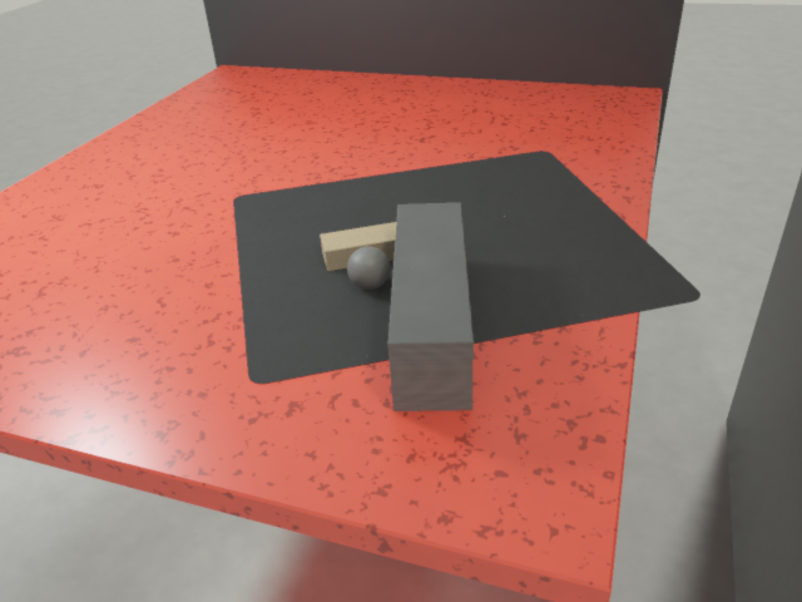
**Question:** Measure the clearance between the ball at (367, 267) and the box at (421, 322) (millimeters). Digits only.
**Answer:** 9

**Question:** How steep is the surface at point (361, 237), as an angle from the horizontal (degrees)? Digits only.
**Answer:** 0

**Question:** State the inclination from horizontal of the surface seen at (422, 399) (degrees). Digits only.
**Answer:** 90

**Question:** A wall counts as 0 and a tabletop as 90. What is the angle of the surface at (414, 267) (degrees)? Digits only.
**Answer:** 90

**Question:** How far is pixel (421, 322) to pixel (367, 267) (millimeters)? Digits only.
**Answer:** 153

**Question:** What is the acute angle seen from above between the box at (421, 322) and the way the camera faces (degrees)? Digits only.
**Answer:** 4

